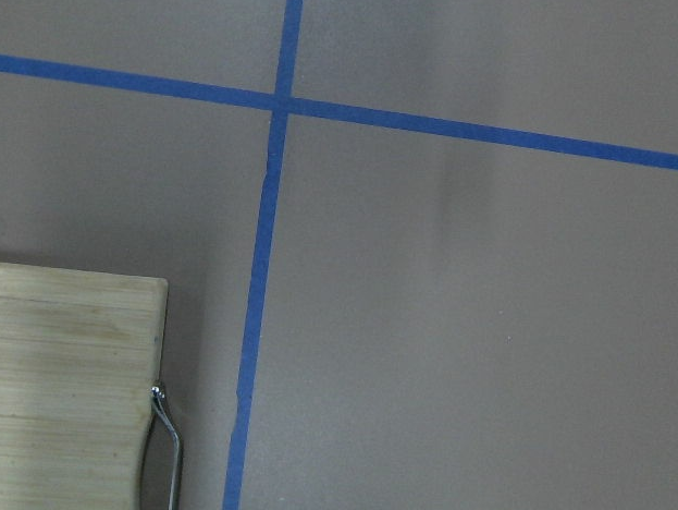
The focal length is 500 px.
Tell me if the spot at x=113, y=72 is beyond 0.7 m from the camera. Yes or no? No.
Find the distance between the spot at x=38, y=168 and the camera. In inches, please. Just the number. 11.9
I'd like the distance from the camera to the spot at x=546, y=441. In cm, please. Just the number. 33.4
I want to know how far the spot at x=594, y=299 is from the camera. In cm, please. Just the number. 33.6
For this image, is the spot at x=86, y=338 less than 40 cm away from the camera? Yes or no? Yes.
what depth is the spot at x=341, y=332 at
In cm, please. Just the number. 32.1
